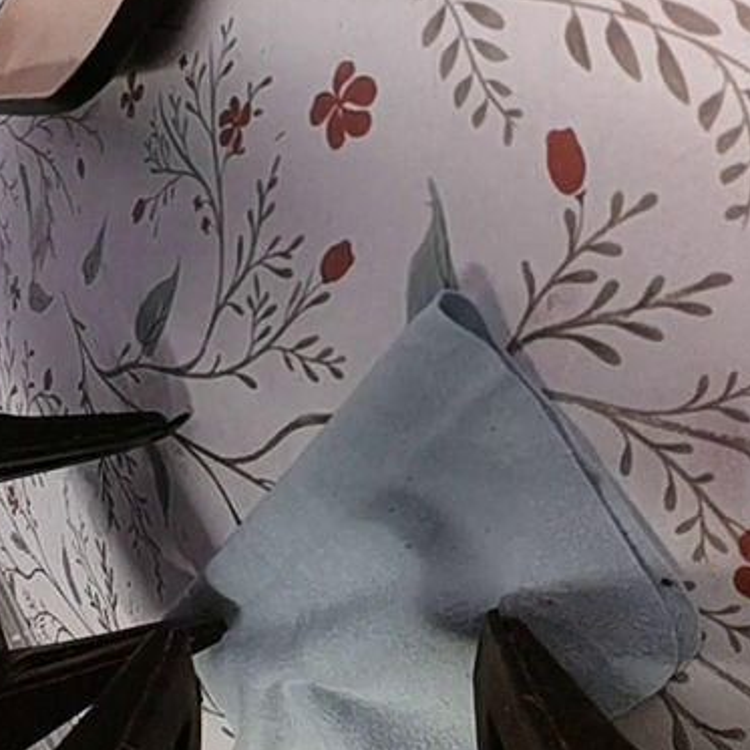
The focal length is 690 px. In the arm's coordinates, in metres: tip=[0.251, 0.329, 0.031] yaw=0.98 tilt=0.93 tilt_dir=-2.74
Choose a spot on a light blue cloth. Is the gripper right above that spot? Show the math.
Light blue cloth: at (447, 499)
Spot straight below the gripper: (431, 611)
Gap right in the picture: about 0.003 m
Gap up in the picture: about 0.020 m
Picture right, in the arm's axes = (cos(yaw), sin(yaw)) = (cos(0.98), sin(0.98)) = (0.557, 0.830)
Picture up, in the arm's axes = (-sin(yaw), cos(yaw)) = (-0.830, 0.557)
Move = gap right * picture right + gap up * picture up = 0.003 * (0.557, 0.830) + 0.020 * (-0.830, 0.557) = (-0.015, 0.014) m
New position = tip + move = (0.251, 0.329) + (-0.015, 0.014) = (0.236, 0.343) m
Length of the move = sqrt((-0.015)^2 + 0.014^2) = 0.021 m
Lined up (within 0.02 m)? 0.021 >= 0.02, so no
